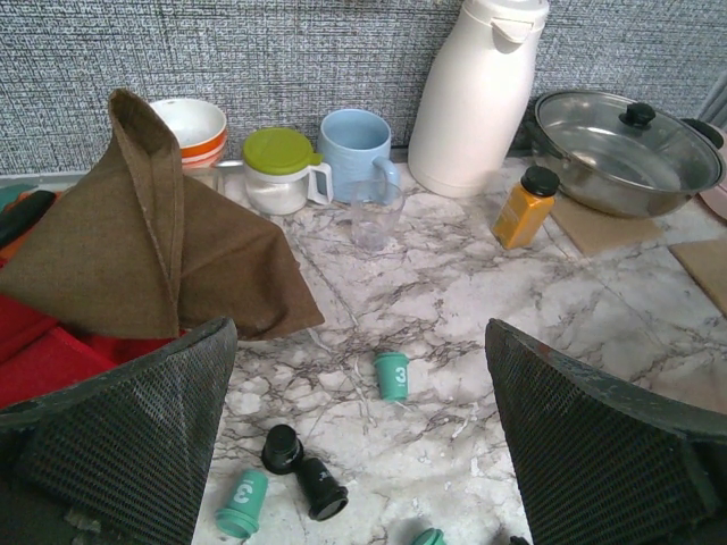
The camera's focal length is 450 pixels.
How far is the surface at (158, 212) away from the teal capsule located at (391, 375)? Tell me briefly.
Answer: I get 27.6 centimetres.
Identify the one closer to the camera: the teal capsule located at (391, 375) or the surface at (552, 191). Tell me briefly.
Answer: The closer one is the teal capsule located at (391, 375).
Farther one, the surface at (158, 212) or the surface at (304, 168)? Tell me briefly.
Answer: That would be the surface at (304, 168).
